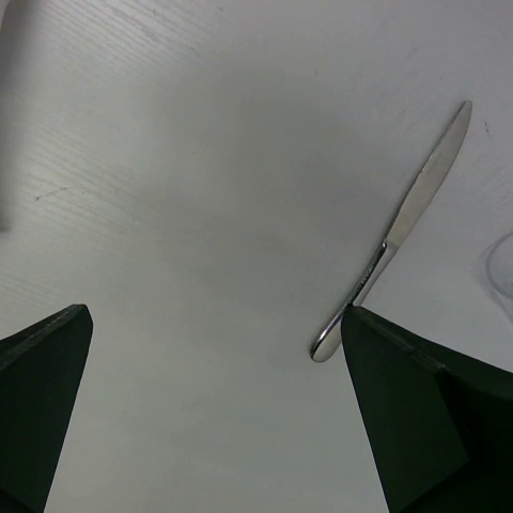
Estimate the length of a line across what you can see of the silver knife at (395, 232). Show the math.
Physical size ≈ 18.6 cm
Opposite edges: (315, 361), (471, 111)
Size in the image = √((471 − 315)² + (361 − 111)²) = 295 px
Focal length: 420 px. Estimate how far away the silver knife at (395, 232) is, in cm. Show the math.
Distance = focal length × physical size ÷ size in the image = 420 × 18.6 ÷ 295 = 26.5 cm
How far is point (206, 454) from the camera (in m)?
0.330
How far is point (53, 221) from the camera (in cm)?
24.9
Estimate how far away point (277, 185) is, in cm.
25.0
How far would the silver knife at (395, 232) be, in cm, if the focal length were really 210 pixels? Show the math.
Distance = focal length × physical size ÷ size in the image = 210 × 18.6 ÷ 295 = 13.2 cm
